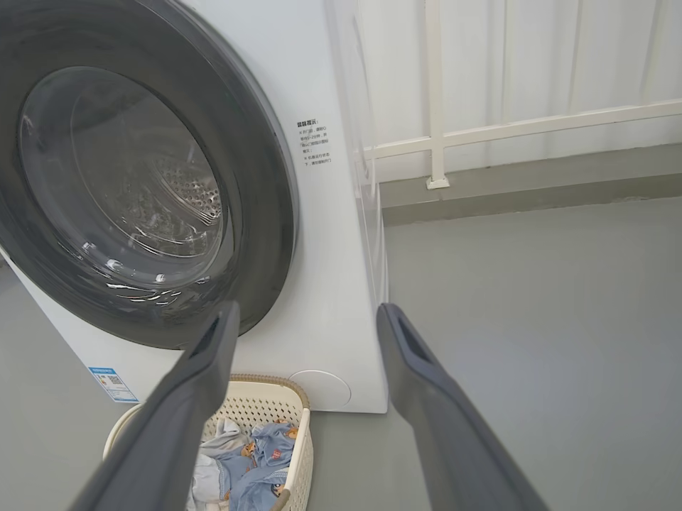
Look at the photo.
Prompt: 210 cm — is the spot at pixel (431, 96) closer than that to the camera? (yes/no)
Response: Yes.

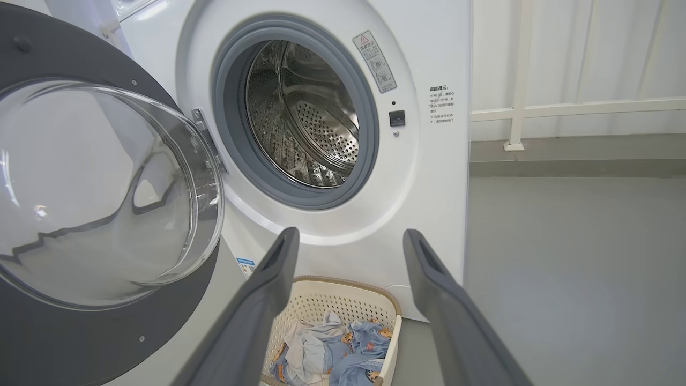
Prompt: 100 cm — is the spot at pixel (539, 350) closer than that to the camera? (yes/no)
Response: Yes.

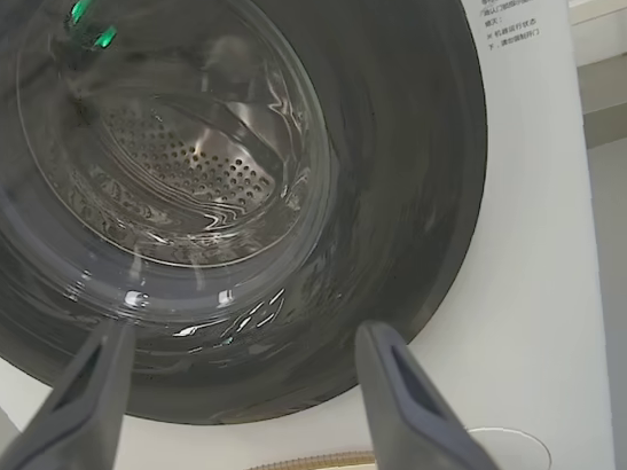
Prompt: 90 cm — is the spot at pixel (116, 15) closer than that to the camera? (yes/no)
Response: Yes.

